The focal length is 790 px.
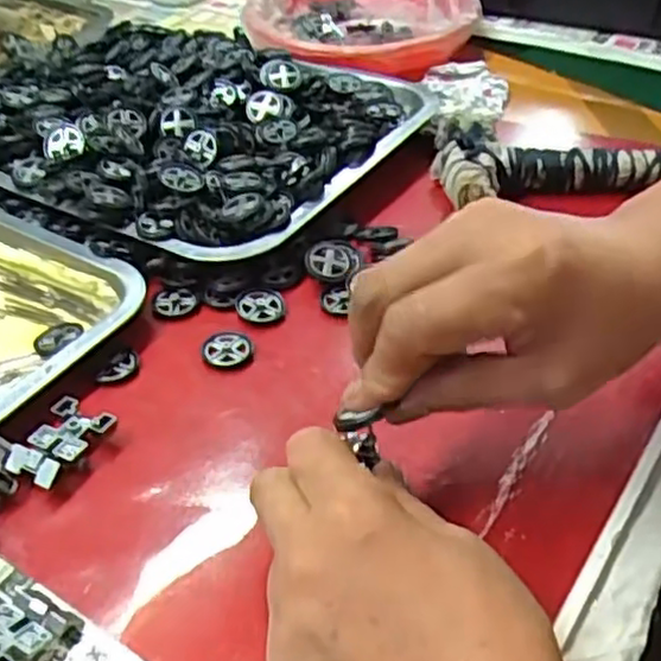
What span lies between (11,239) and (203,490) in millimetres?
230

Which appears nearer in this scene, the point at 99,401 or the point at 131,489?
the point at 131,489

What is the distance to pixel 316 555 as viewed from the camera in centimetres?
25.6

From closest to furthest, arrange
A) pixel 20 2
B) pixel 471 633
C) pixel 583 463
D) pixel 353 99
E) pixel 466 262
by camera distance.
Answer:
pixel 471 633 → pixel 466 262 → pixel 583 463 → pixel 353 99 → pixel 20 2

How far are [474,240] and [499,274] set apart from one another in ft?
0.063

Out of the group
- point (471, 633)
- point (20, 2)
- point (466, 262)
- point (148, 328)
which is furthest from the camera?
point (20, 2)

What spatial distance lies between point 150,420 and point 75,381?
0.046 m

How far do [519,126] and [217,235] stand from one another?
0.281 m

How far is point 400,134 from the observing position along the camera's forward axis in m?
0.544

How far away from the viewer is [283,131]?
1.808 ft

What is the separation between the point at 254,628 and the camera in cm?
29.6

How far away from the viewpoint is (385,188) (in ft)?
1.725

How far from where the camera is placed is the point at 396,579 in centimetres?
24.8

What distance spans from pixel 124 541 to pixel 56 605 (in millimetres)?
38

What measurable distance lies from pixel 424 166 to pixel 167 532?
32.5 cm

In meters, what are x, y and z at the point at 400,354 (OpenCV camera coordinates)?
(0.025, 0.009, 0.285)

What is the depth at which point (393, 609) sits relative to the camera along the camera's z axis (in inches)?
9.65

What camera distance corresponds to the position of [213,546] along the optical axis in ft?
1.086

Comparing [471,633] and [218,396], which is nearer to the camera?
[471,633]

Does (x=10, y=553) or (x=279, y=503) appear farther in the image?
(x=10, y=553)

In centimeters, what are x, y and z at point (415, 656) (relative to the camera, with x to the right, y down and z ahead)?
(2.6, 10.0, 24.0)

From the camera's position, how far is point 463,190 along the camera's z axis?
0.496m

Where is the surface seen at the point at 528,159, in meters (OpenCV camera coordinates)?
(0.127, -0.109, 0.521)
